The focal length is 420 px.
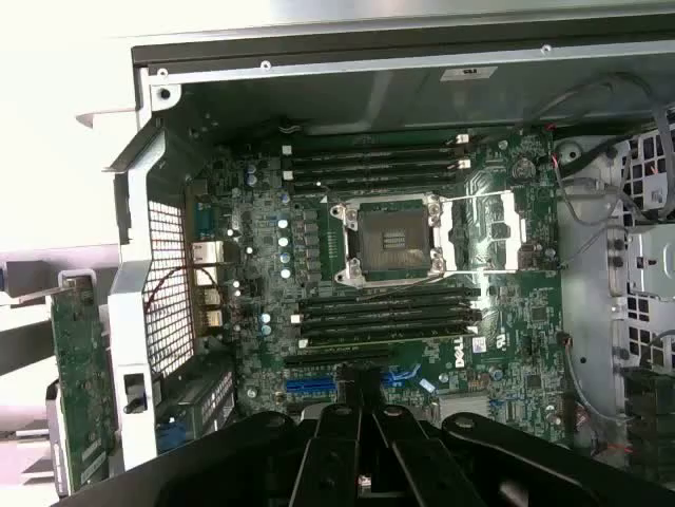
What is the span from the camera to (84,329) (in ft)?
1.034

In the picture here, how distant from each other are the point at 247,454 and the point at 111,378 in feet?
1.024

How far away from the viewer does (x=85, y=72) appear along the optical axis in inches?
7.76

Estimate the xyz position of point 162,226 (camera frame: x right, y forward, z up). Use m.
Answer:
(-0.114, 0.271, 0.021)

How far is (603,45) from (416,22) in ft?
0.310

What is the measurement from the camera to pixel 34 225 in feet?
1.202

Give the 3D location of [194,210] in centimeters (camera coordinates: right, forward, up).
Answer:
(-11.5, 33.5, 3.9)

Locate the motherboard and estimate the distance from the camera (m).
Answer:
(497, 316), 0.354 m

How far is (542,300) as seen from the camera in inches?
13.97

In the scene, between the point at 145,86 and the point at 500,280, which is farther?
the point at 500,280

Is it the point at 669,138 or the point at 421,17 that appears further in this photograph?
the point at 669,138

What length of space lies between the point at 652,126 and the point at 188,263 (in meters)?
0.389

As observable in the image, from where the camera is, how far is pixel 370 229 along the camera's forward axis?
348 millimetres

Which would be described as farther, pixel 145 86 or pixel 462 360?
pixel 462 360

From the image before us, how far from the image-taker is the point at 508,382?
1.168 ft

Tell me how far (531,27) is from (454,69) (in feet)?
0.129

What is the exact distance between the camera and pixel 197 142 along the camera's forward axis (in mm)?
273

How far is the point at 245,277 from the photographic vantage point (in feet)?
1.144
